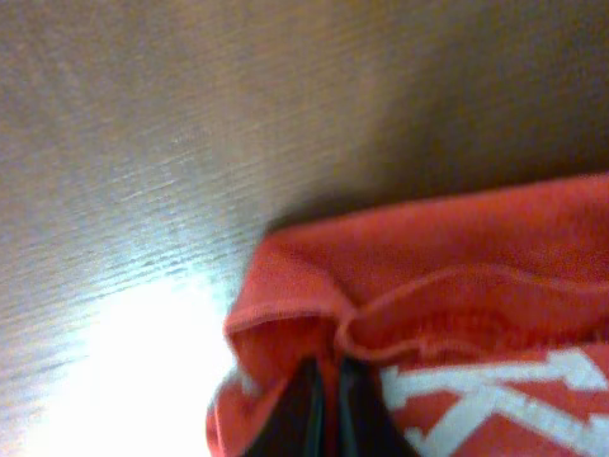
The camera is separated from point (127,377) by 13.0 centimeters.
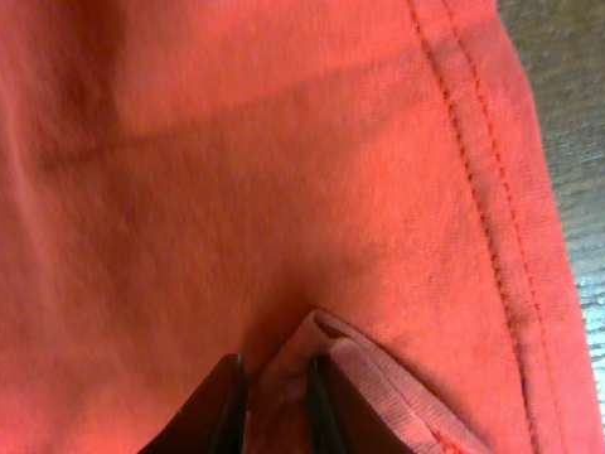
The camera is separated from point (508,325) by 9.1 centimeters.
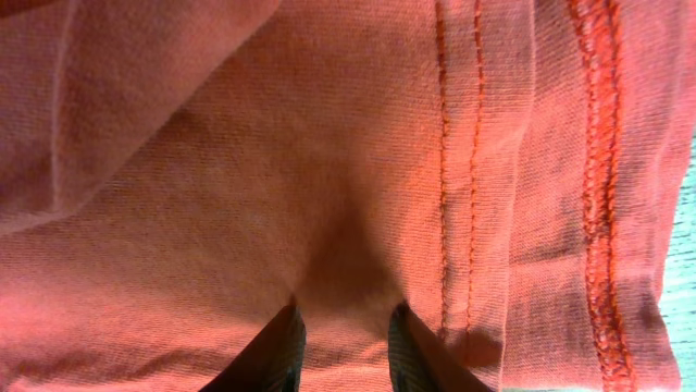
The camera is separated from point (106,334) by 9.2 centimeters.
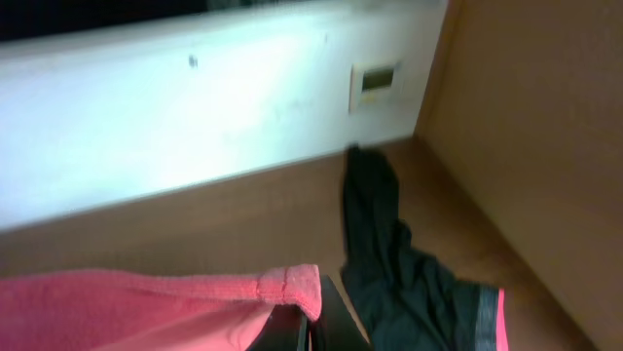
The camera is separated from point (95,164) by 71.1 centimeters.
